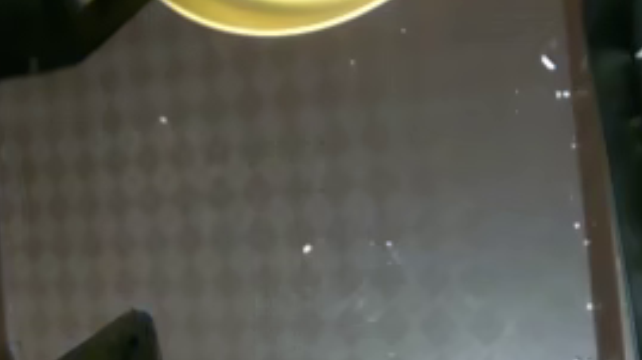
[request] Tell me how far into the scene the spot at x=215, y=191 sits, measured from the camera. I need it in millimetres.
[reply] 321 mm
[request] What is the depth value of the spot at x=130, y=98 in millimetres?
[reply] 338 mm
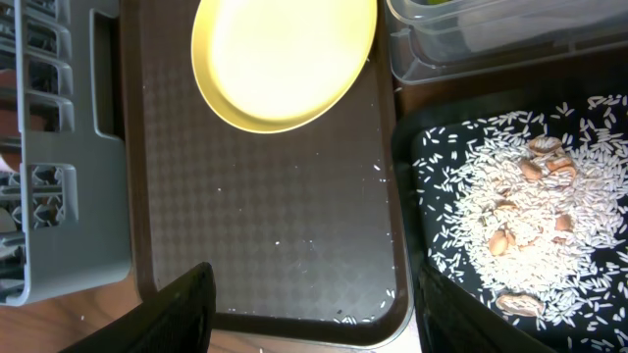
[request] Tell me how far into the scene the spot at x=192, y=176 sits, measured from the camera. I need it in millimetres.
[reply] 340 mm
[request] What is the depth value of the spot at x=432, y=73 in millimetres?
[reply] 245 mm
